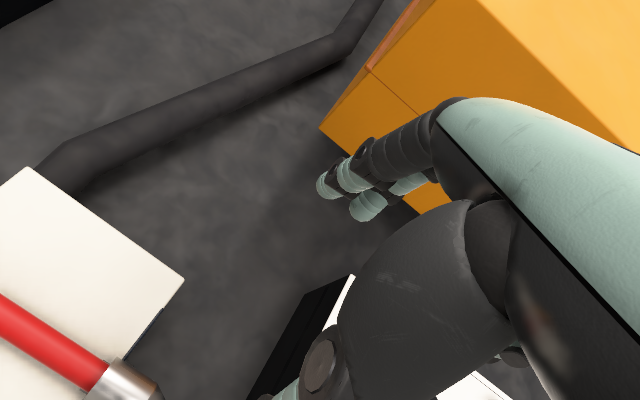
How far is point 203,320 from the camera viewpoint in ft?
1.227

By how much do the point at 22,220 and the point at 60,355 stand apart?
0.298 ft

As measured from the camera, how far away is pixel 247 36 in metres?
0.523

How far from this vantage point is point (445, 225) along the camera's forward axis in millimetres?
77

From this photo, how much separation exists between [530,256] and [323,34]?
58.0cm

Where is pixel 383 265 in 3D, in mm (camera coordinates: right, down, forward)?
(12, 13, 83)

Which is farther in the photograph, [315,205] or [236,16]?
[236,16]

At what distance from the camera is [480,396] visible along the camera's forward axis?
1.225 feet

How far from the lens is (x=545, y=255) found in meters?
0.061

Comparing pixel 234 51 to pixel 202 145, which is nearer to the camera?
pixel 202 145

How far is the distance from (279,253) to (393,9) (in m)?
0.479

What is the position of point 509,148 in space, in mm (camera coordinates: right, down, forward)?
(36, -10, 82)

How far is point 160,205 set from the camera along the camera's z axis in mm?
394

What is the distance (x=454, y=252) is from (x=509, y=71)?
0.819ft

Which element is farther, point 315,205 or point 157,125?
point 315,205

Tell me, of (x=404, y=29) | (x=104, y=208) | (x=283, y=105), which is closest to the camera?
(x=404, y=29)

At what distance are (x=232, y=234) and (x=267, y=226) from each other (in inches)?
1.53

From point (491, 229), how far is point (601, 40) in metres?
0.345

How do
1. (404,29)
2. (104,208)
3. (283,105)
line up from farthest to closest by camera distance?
(283,105)
(104,208)
(404,29)

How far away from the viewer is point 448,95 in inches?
12.37

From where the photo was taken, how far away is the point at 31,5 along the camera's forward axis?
0.397 meters

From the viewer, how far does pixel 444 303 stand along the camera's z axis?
0.242 feet

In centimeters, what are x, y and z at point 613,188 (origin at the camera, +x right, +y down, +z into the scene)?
(4.2, -0.2, 6.1)
